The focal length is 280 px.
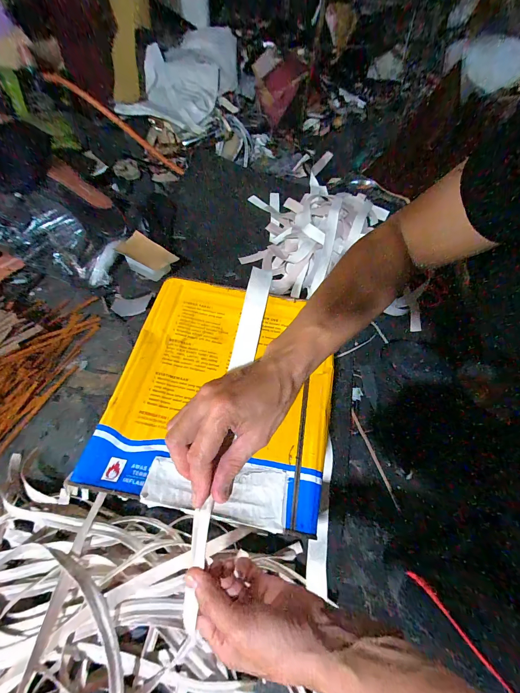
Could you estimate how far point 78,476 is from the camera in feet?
0.841

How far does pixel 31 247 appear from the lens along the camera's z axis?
0.705 meters

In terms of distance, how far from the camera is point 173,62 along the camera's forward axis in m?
1.028

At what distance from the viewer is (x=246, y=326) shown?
0.352 m

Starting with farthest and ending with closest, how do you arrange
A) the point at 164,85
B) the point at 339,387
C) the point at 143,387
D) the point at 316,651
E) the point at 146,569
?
1. the point at 164,85
2. the point at 339,387
3. the point at 146,569
4. the point at 143,387
5. the point at 316,651

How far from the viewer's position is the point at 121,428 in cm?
28.0

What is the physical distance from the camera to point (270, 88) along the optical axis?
1.043 metres

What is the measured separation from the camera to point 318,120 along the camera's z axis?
41.08 inches

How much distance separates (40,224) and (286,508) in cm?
82.8

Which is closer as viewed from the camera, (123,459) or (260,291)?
(123,459)

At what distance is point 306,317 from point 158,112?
1.114 meters

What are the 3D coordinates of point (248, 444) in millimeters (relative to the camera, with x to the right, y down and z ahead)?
(-10, 86, 250)

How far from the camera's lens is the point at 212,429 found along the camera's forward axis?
228 mm

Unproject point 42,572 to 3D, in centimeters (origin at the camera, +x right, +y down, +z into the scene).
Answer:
(-28.4, 29.4, 37.1)

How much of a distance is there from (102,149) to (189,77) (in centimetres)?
45.8

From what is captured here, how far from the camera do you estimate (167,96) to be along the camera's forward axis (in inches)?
39.45

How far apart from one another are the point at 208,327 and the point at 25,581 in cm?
40.0

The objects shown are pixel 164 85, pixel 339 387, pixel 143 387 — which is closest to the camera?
pixel 143 387

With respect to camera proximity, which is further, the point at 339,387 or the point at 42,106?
the point at 42,106

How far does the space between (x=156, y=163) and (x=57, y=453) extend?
889 millimetres

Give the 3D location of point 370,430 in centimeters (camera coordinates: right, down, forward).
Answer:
(20.8, 15.8, 53.4)

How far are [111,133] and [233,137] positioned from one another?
38.7 cm
